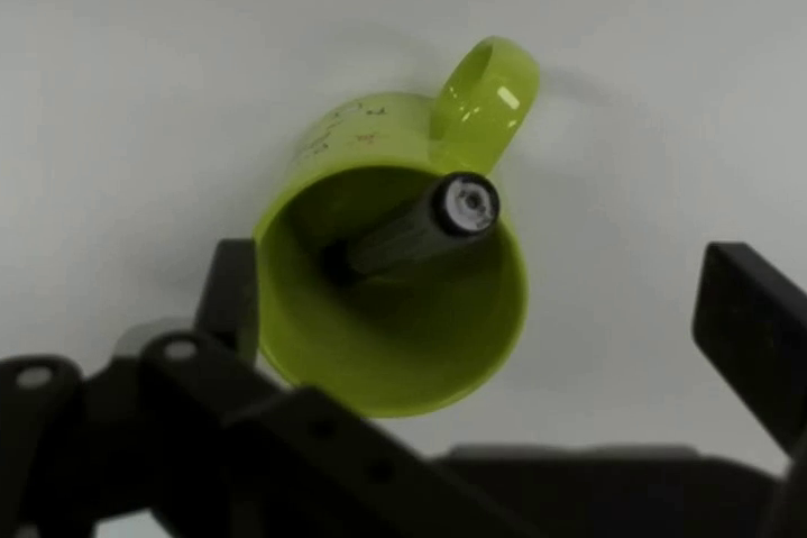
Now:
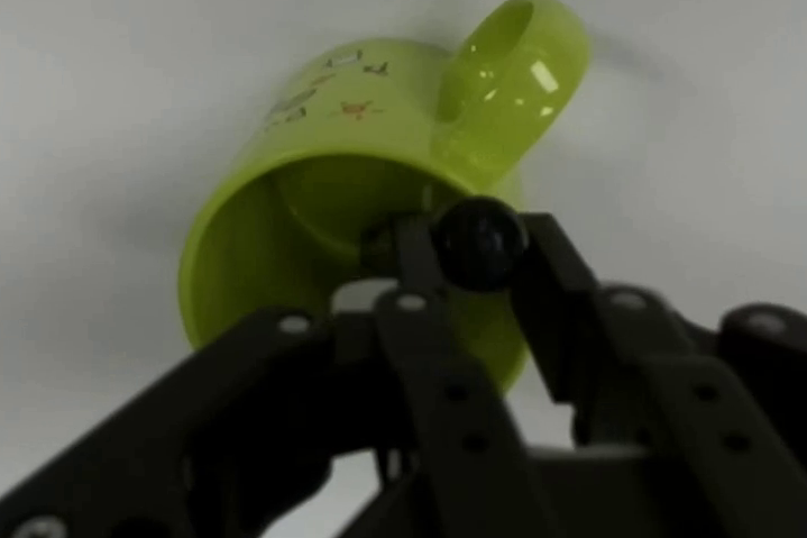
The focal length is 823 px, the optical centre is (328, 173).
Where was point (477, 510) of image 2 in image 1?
on the gripper
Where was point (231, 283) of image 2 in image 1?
[278, 297]
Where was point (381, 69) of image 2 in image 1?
[380, 111]
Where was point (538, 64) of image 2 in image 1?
[502, 88]
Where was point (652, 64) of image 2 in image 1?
[597, 89]
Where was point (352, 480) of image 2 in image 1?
hidden
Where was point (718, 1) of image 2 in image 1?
[641, 33]
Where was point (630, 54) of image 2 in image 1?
[578, 83]
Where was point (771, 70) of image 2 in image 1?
[692, 83]
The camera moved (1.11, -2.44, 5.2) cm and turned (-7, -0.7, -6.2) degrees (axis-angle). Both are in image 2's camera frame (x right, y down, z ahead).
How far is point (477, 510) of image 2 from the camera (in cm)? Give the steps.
In image 1: it moves with the camera, so can't triangulate
Estimated depth ≈ 7.7 cm
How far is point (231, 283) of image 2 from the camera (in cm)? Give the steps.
In image 1: (278, 297)
Lens distortion: small
Corrected for the turn = (278, 297) rotated by (7, 0.7, 6.2) degrees = (281, 190)
Disparity in y = 190 − 283 = -93 px
Pixels from centre = 190 − 173 = 17 px
Depth = (focal length × move down − pixels from centre × move ahead) ÷ disparity = (823 × (-2.44) − 17 × 5.2) ÷ (-93) = (-2008.12 − 88.4) ÷ (-93) = -2096.52 ÷ (-93) = 22.5 cm
